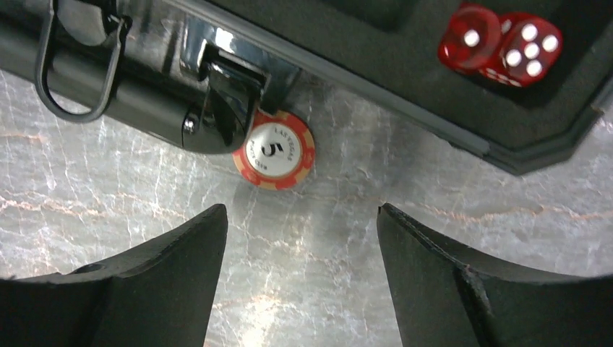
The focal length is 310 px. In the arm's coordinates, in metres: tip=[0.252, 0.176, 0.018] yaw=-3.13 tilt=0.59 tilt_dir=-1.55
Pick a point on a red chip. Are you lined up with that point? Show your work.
Red chip: pixel (275, 155)
Where the gripper would land: (302, 199)
Offset right in the picture ≈ -0.013 m
Offset up in the picture ≈ 0.023 m
Picture right, in the arm's axes = (cos(yaw), sin(yaw)) = (cos(-3.13), sin(-3.13)) = (-1.000, -0.012)
Picture up, in the arm's axes = (-sin(yaw), cos(yaw)) = (0.012, -1.000)
Move = offset right × picture right + offset up × picture up = -0.013 × (-1.000, -0.012) + 0.023 × (0.012, -1.000) = (0.013, -0.023) m
Target = tip + move = (0.252, 0.176) + (0.013, -0.023) = (0.265, 0.153) m
Length of the move = √(0.013² + (-0.023)²) = 0.026 m
Lined up (within 0.02 m)? 0.026 ≥ 0.02, so no
